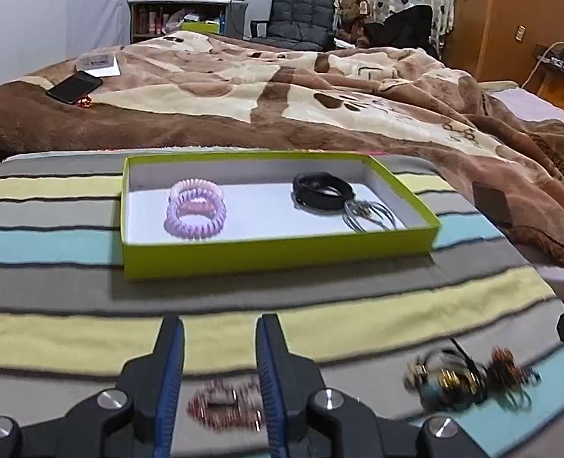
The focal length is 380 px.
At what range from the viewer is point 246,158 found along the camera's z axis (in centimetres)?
40.1

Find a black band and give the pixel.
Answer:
[319,188]

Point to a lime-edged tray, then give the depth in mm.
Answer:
(280, 250), 284 mm

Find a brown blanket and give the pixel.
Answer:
[347,99]

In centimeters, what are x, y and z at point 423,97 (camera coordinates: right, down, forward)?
(46.0, -40.7, 110.0)

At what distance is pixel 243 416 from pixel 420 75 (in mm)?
1443

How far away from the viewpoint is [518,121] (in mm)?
1125

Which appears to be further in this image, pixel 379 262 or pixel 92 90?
pixel 92 90

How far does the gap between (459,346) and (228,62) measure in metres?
1.088

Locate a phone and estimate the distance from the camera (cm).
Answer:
(74, 88), 75.8 cm

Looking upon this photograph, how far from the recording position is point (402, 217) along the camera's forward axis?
1.284 ft

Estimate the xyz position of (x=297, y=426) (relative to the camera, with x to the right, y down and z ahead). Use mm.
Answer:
(5, 42, 74)

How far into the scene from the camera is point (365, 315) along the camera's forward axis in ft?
0.882

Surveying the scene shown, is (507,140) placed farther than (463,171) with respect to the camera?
Yes

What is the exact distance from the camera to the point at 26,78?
2.396ft

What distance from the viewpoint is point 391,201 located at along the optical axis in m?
0.408

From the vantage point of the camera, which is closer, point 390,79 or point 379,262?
point 379,262

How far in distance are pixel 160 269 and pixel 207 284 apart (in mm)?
36

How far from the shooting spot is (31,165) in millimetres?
374

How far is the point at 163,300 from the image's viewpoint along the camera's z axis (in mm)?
250

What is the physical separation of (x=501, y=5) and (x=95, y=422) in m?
2.242
